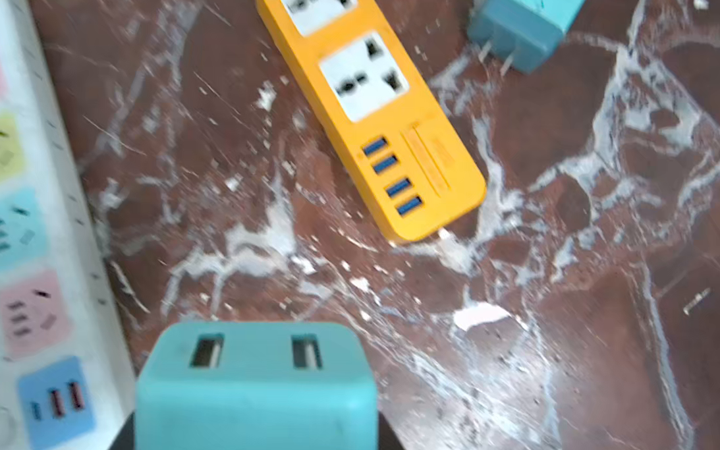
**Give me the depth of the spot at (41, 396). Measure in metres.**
around 0.194 m

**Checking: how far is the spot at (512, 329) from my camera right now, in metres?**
around 0.256 m

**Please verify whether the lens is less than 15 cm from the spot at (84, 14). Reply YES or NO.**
NO

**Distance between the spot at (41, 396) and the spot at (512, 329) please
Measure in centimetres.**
around 23.8 cm

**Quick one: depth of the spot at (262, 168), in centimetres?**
around 24.5 cm

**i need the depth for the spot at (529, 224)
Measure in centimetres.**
around 26.1 cm

